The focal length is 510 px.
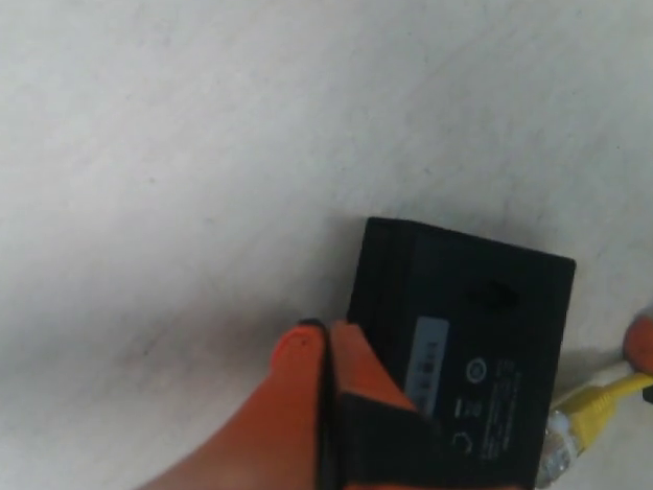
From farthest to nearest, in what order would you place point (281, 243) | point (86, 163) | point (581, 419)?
1. point (581, 419)
2. point (281, 243)
3. point (86, 163)

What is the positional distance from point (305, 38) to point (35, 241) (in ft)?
0.263

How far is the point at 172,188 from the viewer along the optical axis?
0.121 meters

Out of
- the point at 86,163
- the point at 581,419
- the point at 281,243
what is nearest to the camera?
the point at 86,163

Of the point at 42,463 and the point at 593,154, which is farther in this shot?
the point at 593,154

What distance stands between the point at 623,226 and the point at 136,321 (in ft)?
0.537

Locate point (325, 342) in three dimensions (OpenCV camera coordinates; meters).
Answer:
(0.000, 0.020, 0.105)

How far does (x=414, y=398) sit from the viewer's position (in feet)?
0.383

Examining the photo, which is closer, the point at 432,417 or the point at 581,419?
the point at 432,417

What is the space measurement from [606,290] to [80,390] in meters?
0.167

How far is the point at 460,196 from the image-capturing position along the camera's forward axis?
0.155 metres

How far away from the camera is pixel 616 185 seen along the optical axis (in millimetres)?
181

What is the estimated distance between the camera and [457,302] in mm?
120

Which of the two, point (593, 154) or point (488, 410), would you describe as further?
point (593, 154)

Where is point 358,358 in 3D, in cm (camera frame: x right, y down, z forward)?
(0.6, 2.1, 9.8)

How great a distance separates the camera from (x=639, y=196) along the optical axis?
7.33 inches

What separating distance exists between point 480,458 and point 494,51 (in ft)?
0.376

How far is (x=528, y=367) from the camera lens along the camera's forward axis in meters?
0.130

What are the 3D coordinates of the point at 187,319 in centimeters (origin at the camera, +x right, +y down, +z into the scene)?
(-3.3, 1.8, 12.5)

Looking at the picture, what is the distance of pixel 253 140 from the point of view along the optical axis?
0.419 feet

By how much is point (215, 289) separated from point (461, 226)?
0.248 feet

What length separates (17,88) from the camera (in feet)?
0.349

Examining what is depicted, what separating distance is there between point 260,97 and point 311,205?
0.030 m
